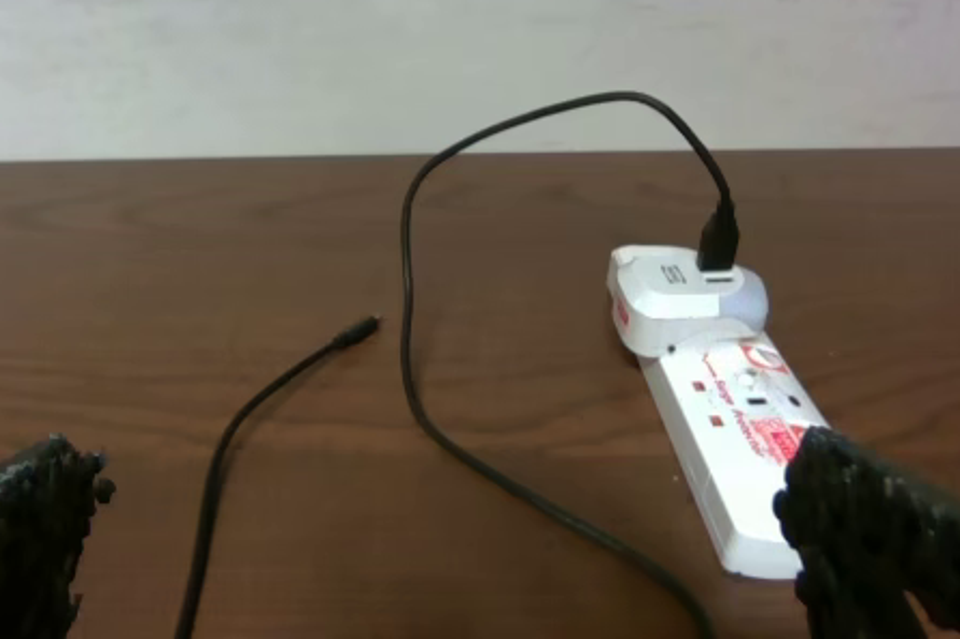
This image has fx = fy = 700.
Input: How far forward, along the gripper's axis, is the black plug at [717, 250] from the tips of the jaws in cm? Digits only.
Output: 23.8
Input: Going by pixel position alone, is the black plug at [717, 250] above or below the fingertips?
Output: above
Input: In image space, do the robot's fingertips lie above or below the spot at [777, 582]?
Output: above
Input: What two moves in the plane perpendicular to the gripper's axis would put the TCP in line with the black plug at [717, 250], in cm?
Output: right: 14.3, down: 7.1
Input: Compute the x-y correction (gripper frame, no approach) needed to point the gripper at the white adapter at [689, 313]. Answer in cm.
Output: right: 12.5, down: 9.4
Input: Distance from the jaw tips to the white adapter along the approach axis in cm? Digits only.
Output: 21.7
